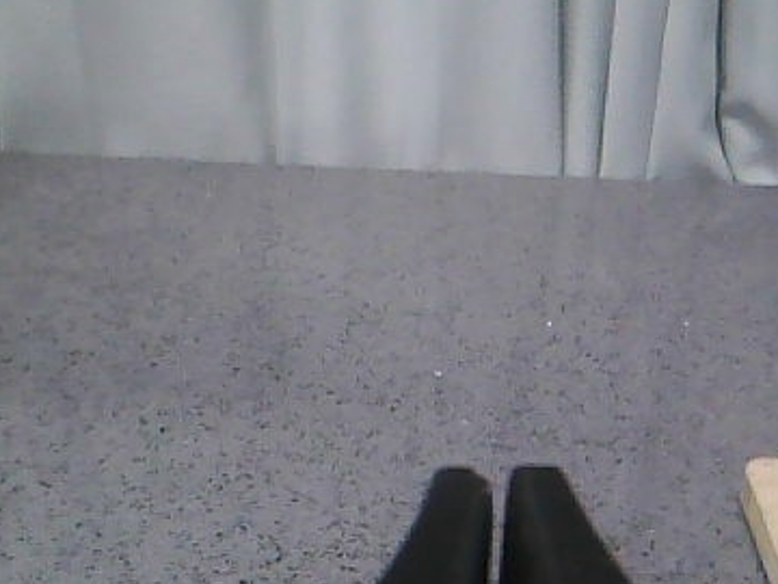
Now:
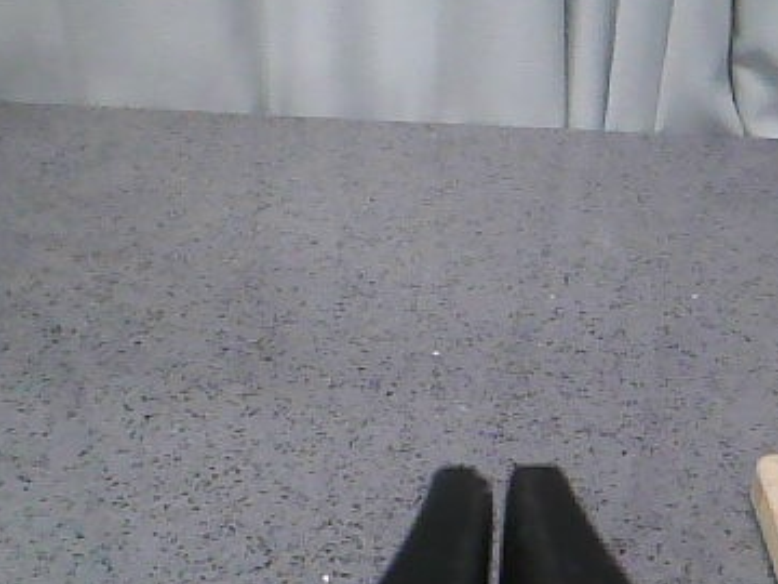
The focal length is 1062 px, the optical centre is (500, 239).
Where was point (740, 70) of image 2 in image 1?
[727, 121]
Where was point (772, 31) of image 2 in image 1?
[757, 84]
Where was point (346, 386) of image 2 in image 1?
[353, 402]
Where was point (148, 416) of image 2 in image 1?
[163, 428]
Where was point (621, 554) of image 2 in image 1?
[617, 551]
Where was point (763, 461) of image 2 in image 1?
[752, 464]
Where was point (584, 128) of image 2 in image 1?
[580, 175]
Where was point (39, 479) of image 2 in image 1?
[60, 484]
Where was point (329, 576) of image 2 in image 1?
[337, 569]
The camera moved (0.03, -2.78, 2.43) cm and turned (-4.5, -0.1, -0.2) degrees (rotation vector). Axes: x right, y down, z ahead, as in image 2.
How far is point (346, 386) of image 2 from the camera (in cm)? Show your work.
Same point in image 1: (353, 402)
Lens distortion: small
Corrected for the turn = (353, 402) rotated by (4.5, 0.1, 0.2) degrees = (356, 317)
Parallax in y = 317 - 386 = -69 px
Pixels from centre = 317 - 239 = 78 px
Depth = (focal length * move down - pixels from centre * move ahead) / parallax = (1062 * (-2.78) - 78 * 2.43) / (-69) = (-2952.36 - 189.54) / (-69) = -3141.9 / (-69) = 45.5 cm
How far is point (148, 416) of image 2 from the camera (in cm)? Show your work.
Same point in image 1: (163, 428)
Lens distortion: small
Corrected for the turn = (163, 428) rotated by (4.5, 0.1, 0.2) degrees = (168, 342)
Parallax in y = 342 - 416 = -74 px
Pixels from centre = 342 - 239 = 103 px
Depth = (focal length * move down - pixels from centre * move ahead) / parallax = (1062 * (-2.78) - 103 * 2.43) / (-74) = (-2952.36 - 250.29) / (-74) = -3202.65 / (-74) = 43.3 cm
